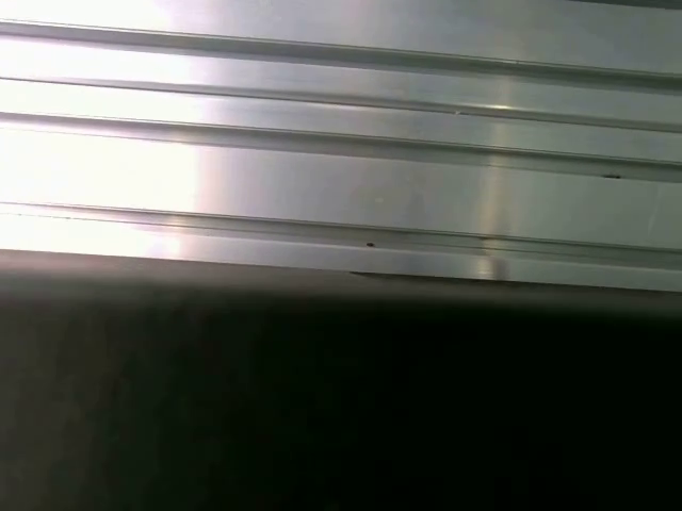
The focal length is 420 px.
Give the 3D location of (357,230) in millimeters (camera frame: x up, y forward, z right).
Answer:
(14, 198, 9)

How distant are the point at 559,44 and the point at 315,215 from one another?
0.135 meters

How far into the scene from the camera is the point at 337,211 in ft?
0.647

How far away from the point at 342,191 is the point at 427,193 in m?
0.040

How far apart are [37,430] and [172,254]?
0.282 feet

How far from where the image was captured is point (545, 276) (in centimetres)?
19.7

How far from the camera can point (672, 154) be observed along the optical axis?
19.5 centimetres

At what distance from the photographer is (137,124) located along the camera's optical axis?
0.623ft

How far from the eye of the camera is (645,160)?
0.638 feet

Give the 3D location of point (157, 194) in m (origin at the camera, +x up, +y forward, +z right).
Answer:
(0.030, 0.193, -0.083)

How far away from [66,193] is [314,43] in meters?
0.131

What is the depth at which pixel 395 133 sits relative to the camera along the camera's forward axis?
19.3 cm

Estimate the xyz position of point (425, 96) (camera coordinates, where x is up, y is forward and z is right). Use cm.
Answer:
(7.4, 19.0, 3.9)

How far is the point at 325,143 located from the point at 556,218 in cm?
11.5

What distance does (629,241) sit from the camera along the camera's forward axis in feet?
0.654

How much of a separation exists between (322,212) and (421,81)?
7.4 cm

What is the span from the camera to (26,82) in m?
0.186

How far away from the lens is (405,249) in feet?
0.649
